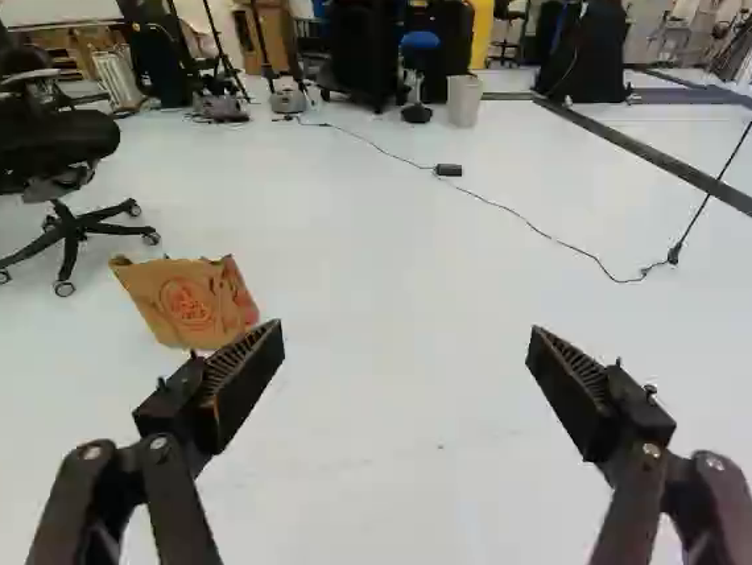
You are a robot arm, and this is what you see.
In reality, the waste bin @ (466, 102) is 29 cm wide.
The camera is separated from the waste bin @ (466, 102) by 275 cm.
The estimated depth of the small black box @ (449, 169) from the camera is 213 cm.
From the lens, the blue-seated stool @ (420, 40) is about 238 cm away.
